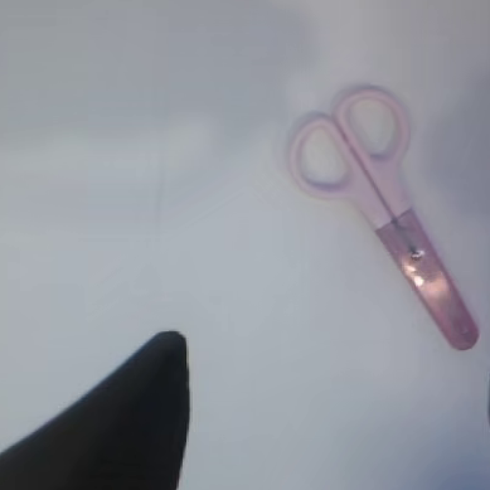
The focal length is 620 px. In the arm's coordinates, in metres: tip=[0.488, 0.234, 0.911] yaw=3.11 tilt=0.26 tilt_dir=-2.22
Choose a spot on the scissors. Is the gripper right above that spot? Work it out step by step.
Scissors: pixel (370, 183)
Spot straight below the gripper: (285, 234)
Offset right in the picture ≈ 0.035 m
Offset up in the picture ≈ 0.021 m
Picture right, in the arm's axes = (cos(yaw), sin(yaw)) = (cos(3.11), sin(3.11)) = (-1.000, 0.032)
Picture up, in the arm's axes = (-sin(yaw), cos(yaw)) = (-0.032, -1.000)
Move = offset right * picture right + offset up * picture up = 0.035 * (-1.000, 0.032) + 0.021 * (-0.032, -1.000) = (-0.036, -0.020) m
Goal = tip + move = (0.488, 0.234) + (-0.036, -0.020) = (0.452, 0.214) m
Distance to move = sqrt((-0.036)^2 + (-0.020)^2) = 0.041 m
Lined up (within 0.02 m)? 0.041 >= 0.02, so no
